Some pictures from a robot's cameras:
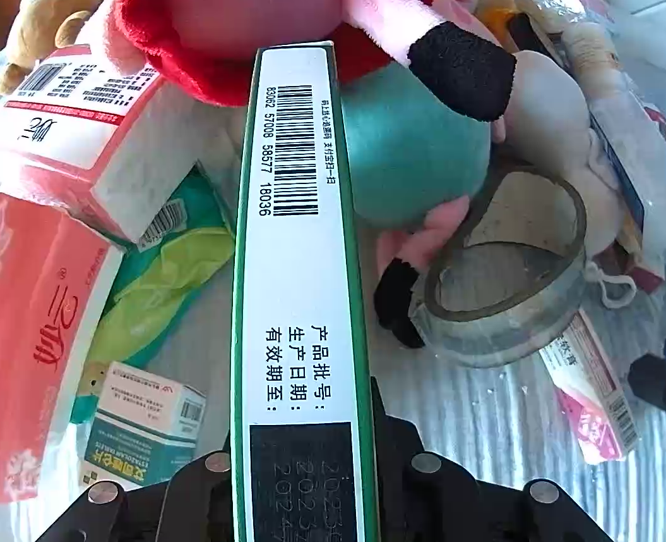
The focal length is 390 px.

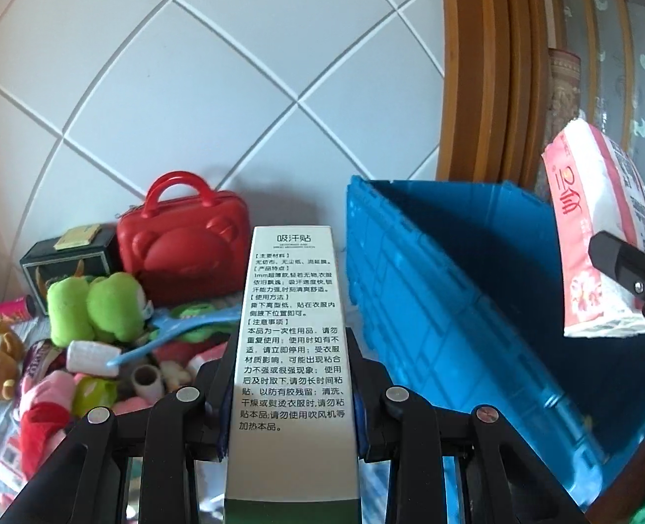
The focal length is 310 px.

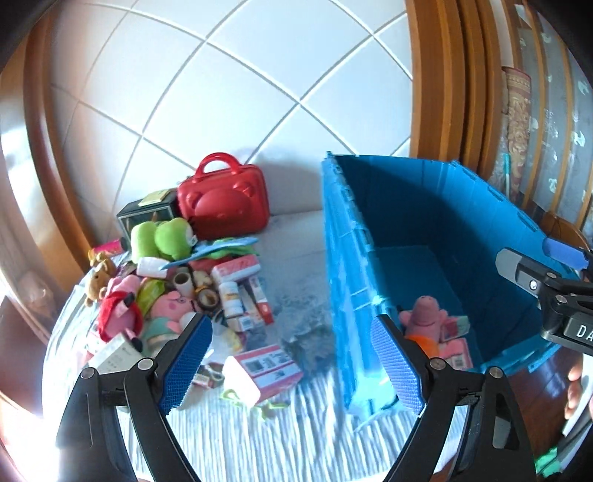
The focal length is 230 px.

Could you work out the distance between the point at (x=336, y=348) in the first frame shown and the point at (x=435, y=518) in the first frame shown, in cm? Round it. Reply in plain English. Somewhere around 4 cm.
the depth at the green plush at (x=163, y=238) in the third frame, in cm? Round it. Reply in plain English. Somewhere near 58 cm.
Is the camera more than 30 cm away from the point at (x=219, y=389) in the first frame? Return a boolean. false
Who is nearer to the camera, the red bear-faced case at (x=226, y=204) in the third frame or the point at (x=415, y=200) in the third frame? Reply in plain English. It's the point at (x=415, y=200) in the third frame.
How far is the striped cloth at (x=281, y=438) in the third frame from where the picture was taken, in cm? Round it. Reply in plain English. Around 31 cm.
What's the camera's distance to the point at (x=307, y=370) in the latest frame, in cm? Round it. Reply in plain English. 42 cm or so.
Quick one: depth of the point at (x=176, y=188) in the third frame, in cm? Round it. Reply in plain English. That's 79 cm.
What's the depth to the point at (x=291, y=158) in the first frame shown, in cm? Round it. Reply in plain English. 8 cm, roughly.
